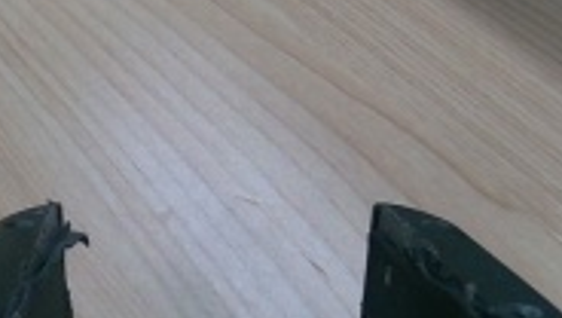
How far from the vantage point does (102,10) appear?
21.0 cm

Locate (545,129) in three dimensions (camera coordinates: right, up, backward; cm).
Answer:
(6.9, 0.7, -19.2)

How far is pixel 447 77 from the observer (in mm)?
200

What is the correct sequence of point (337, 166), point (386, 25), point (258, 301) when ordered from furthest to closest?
point (386, 25) > point (337, 166) > point (258, 301)

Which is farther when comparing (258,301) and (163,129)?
(163,129)

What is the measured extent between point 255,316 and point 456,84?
89mm

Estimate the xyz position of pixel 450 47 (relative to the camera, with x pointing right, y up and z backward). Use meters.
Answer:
(0.047, 0.031, -0.206)

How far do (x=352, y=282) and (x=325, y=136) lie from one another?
1.70 inches

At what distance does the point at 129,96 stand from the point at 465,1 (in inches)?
4.12

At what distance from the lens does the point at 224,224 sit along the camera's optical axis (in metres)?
0.17

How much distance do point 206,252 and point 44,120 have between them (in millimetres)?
64

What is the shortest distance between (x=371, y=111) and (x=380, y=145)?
0.037ft

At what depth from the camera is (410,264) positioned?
0.09 meters

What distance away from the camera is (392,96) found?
0.643 feet

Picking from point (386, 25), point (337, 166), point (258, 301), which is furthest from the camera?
point (386, 25)

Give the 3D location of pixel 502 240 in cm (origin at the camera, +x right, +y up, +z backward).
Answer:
(5.3, -2.0, -17.4)

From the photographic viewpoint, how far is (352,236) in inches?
6.77

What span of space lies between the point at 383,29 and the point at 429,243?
0.426 feet

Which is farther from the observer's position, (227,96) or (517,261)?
(227,96)

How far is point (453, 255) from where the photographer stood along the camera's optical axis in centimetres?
8.7

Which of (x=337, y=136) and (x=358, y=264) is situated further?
(x=337, y=136)

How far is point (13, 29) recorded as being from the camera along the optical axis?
0.20m

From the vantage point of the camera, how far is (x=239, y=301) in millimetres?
161
